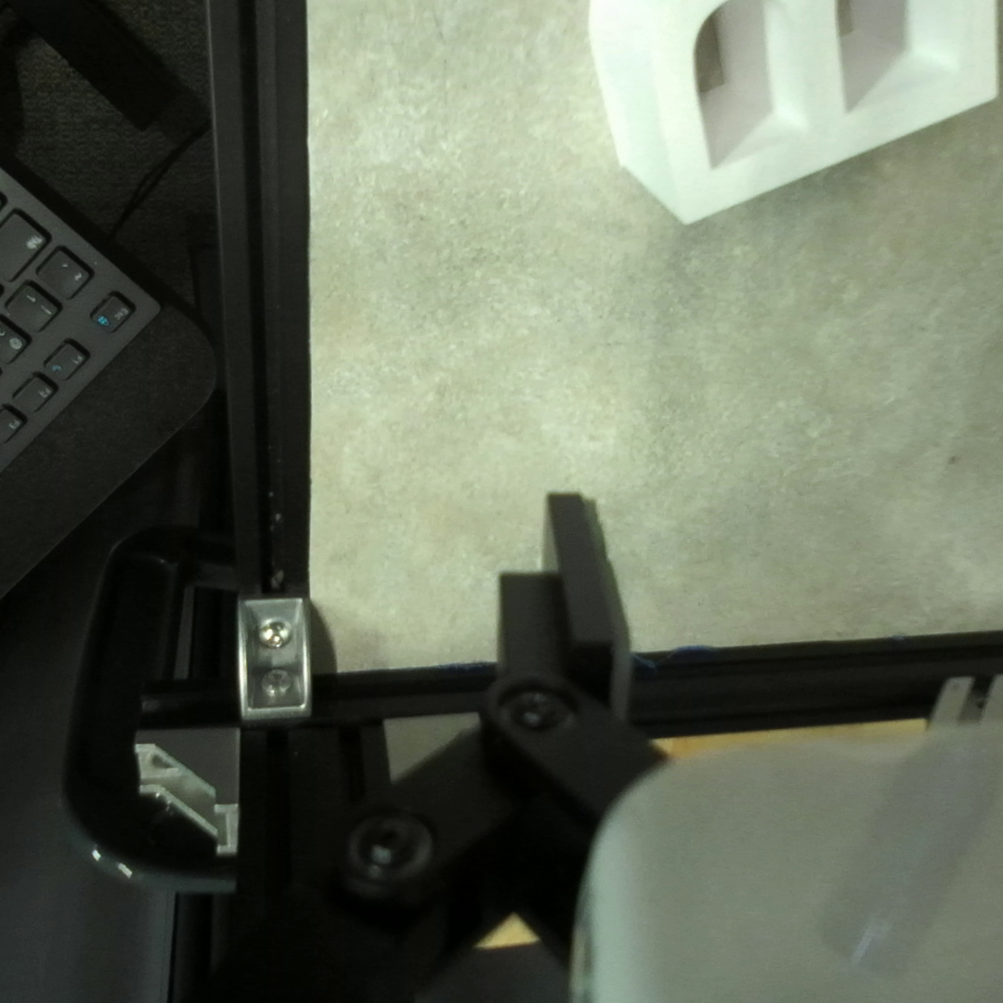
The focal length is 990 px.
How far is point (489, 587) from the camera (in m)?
0.29
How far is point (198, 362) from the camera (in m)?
0.42
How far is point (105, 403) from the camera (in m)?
0.41
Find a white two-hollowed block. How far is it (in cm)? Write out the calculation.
Position in the image: (757, 96)
Edges: (607, 111), (961, 111)
Apparent size = 961 - 607 = 354 px
Physical size ~ 6.8 cm
Distance from the camera = focal length * physical size / apparent size = 990 * 6.8 / 354 = 19.0 cm
